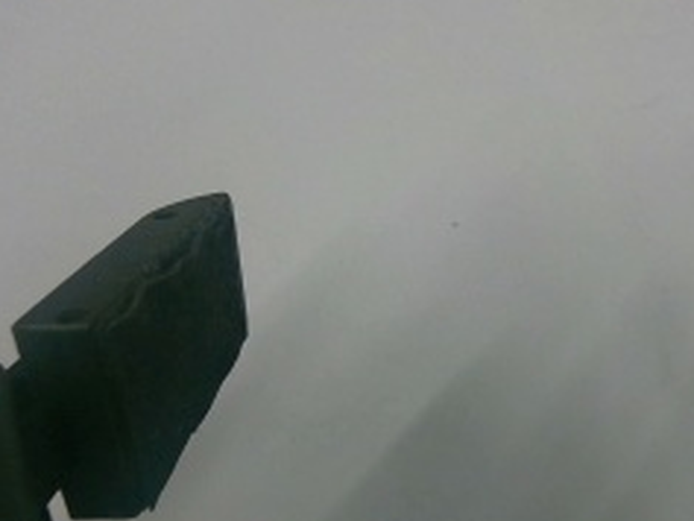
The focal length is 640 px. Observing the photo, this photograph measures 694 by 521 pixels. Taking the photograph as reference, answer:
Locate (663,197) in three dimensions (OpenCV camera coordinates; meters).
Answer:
(0.076, -0.015, 0.143)

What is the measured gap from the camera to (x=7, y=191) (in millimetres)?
194

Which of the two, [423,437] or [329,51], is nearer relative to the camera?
[423,437]

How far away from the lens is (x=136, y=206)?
18.0cm

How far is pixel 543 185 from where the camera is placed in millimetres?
153

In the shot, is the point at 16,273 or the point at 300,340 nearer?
the point at 300,340

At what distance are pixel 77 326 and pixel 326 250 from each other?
0.293 feet

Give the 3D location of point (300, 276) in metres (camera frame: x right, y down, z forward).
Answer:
(-0.010, 0.004, 0.155)

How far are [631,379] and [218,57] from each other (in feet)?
0.517

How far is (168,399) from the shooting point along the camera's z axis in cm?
8.3

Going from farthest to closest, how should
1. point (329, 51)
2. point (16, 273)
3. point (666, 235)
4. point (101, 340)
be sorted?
point (329, 51)
point (16, 273)
point (666, 235)
point (101, 340)

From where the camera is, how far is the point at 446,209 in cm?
15.6

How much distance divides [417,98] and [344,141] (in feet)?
0.082

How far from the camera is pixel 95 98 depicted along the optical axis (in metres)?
0.210

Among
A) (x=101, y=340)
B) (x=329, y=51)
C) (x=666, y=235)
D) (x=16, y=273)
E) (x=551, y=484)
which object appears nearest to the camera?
(x=101, y=340)

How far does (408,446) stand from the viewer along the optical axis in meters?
0.126

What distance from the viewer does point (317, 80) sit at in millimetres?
193

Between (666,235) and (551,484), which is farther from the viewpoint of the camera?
(666,235)

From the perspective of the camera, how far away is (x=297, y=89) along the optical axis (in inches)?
7.57

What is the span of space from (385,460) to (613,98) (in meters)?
0.112

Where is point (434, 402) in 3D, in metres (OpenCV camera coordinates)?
(0.018, 0.029, 0.130)
